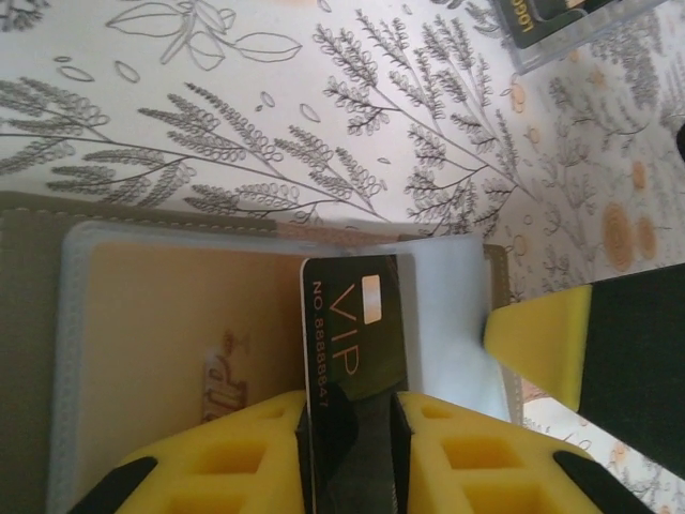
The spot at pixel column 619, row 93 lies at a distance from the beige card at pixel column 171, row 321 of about 28.8 centimeters.
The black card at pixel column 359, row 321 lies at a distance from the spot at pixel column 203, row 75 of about 7.2 centimeters.
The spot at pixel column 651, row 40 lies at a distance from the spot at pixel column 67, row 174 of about 37.2 centimeters.
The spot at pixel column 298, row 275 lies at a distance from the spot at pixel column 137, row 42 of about 6.6 centimeters.
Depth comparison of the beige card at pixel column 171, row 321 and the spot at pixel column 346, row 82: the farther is the spot at pixel column 346, row 82.
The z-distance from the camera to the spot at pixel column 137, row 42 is 9.6 centimeters.
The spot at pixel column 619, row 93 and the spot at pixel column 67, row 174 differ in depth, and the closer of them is the spot at pixel column 67, row 174.
